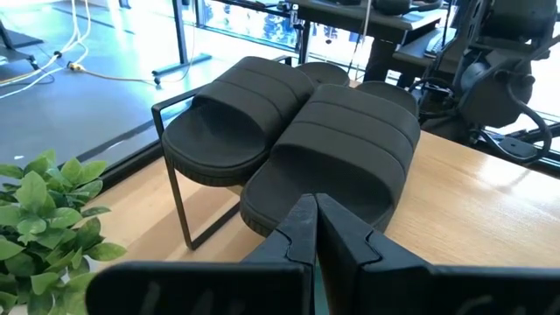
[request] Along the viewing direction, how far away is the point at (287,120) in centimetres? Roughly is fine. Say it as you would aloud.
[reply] Twenty-three centimetres
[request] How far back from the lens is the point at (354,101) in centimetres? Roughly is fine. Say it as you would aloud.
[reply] Twenty-two centimetres
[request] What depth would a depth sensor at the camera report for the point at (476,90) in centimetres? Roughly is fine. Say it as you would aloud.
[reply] Thirty-four centimetres
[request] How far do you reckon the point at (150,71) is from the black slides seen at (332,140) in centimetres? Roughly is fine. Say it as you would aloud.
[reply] Three hundred forty-one centimetres
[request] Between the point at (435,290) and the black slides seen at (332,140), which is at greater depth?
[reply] The black slides seen at (332,140)
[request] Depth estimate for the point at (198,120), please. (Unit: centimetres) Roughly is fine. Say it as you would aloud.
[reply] Twenty-two centimetres
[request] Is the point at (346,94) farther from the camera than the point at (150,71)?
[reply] Nope
